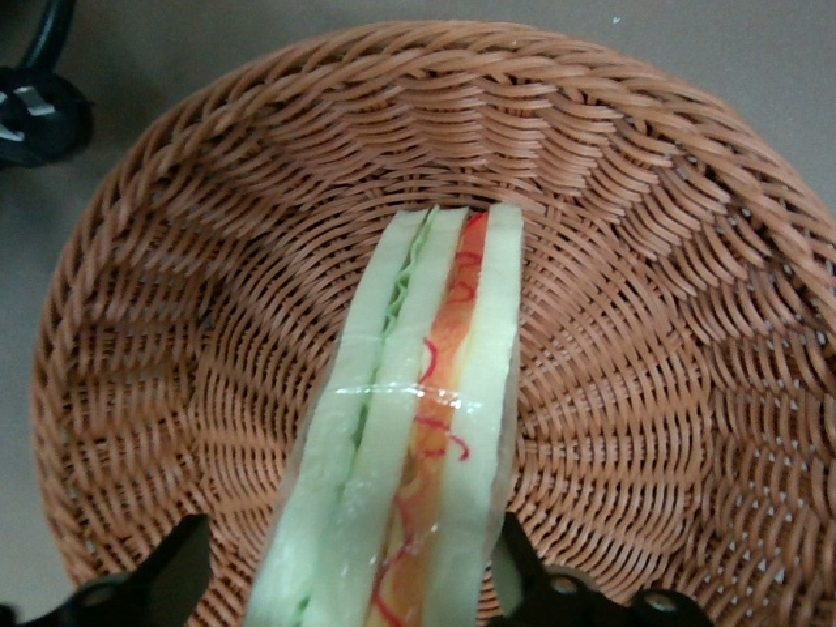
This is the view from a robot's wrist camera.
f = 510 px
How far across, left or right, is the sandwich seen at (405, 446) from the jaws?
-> Right by 0.8 centimeters.
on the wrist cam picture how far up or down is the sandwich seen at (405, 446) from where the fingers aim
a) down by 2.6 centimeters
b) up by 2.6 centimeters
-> b
